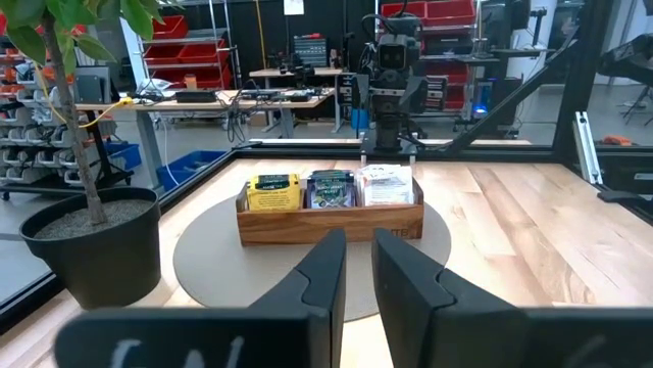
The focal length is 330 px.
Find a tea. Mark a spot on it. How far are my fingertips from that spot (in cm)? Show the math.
Where the fingertips would meet: pixel (359, 245), depth ≈ 11.0 cm
Tea: pixel (272, 191), depth ≈ 42.4 cm
Forward = object depth − fingertip depth = 42.4 − 11.0 = 31.4 cm
Right of the fingertips ≈ -8.2 cm
Down from the fingertips ≈ -1.3 cm
Straight-line distance = √(forward² + right² + down²) = √(31.4² + (-8.2)² + (-1.3)²) = 32.5 cm
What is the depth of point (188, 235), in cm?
47.2
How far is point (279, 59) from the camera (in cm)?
431.2
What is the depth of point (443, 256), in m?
0.40
